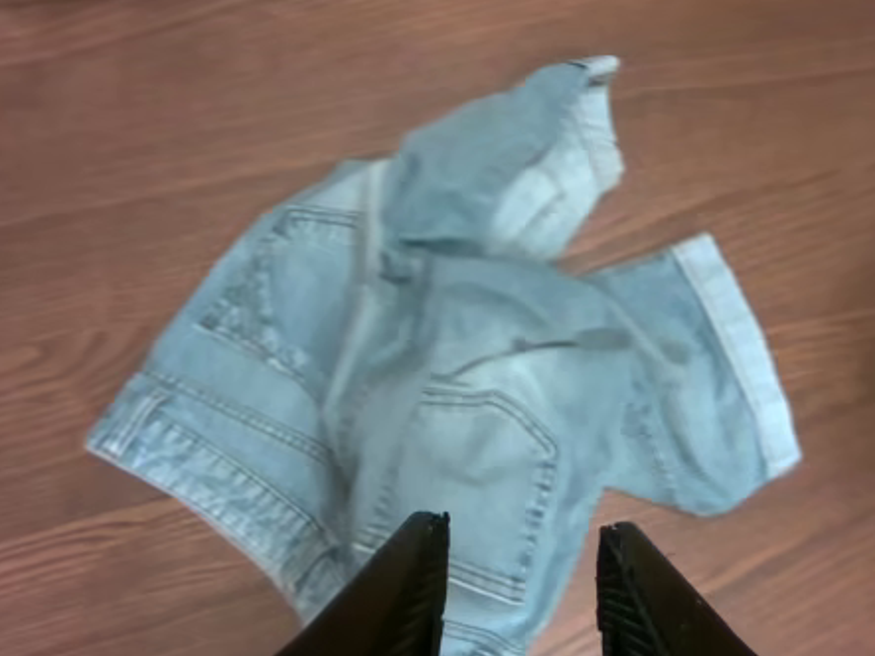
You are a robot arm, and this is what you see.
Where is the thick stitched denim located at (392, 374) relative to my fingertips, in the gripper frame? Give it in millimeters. 95mm to the left; 161mm down; 315mm forward
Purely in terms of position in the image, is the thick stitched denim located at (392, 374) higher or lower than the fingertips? higher
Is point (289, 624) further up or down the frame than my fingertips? down
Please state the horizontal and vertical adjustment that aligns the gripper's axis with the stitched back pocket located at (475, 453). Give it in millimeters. 35mm to the left; 197mm down
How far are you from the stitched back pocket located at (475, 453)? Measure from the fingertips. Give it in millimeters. 339mm
